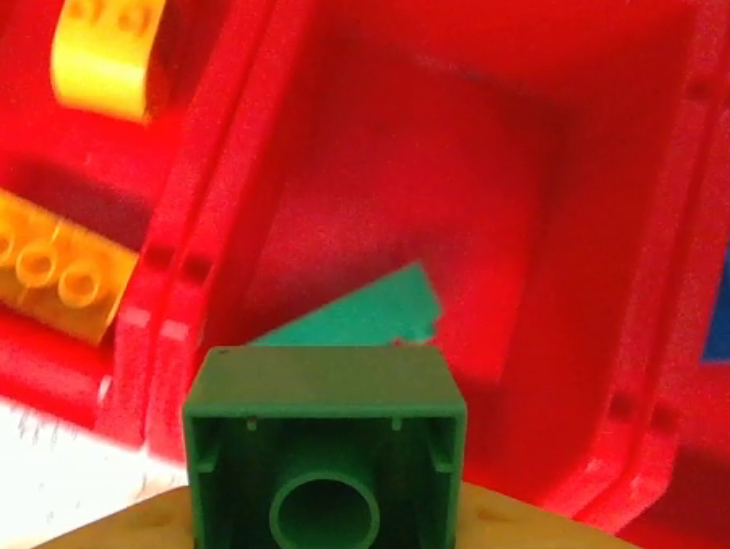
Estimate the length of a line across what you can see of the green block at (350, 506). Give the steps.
Physical size: about 3.0 cm
Edges: (193, 506), (455, 506)
Apparent size = 455 - 193 = 262 px
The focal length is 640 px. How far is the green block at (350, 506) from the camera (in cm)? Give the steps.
Depth = focal length * physical size / apparent size = 640 * 3.0 / 262 = 7.3 cm
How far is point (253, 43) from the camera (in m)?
0.166
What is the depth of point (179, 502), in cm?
8.4
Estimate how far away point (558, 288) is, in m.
0.207
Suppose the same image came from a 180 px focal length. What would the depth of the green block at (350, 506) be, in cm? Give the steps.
Depth = focal length * physical size / apparent size = 180 * 3.0 / 262 = 2.1 cm
